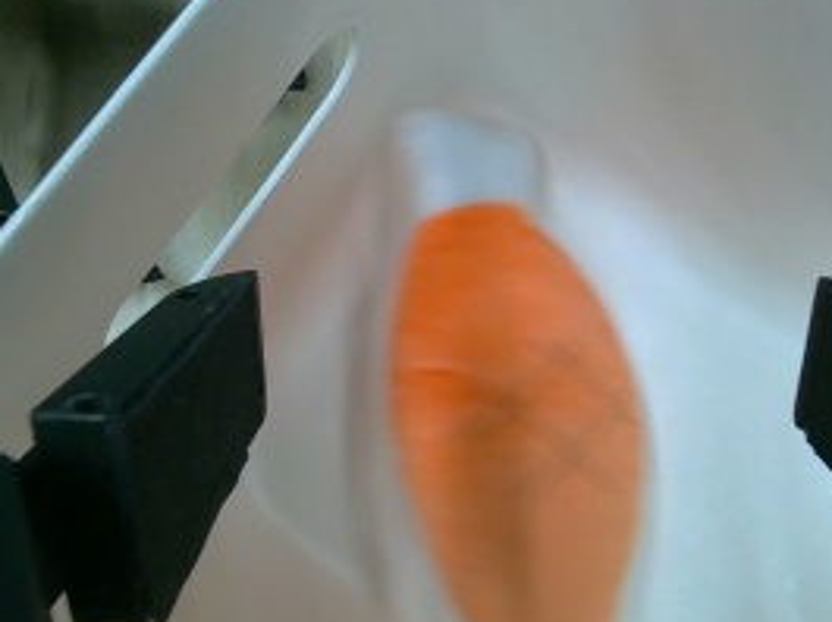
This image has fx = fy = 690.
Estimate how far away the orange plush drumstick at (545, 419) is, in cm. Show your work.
Physical size ≈ 8.3 cm
Edge pixels: (394, 419), (638, 419)
Size in pixels = 638 - 394 = 244 px
Depth = focal length * physical size / size in pixels = 690 * 8.3 / 244 = 23.5 cm
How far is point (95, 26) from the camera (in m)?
0.253
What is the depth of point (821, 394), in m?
0.093
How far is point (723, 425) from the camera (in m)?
0.240
